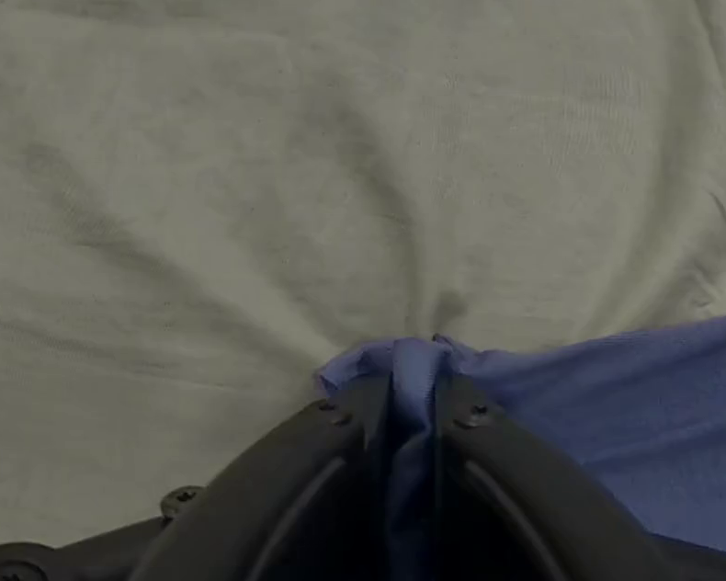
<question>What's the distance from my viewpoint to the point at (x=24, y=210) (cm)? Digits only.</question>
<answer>10.6</answer>
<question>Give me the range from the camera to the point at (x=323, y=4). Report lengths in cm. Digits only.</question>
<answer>11.8</answer>
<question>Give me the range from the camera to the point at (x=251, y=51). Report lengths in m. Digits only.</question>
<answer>0.115</answer>
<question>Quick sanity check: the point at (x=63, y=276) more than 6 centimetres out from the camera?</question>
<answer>Yes</answer>
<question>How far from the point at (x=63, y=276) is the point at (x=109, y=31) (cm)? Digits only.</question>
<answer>6.3</answer>
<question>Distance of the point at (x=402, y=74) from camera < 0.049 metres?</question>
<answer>No</answer>
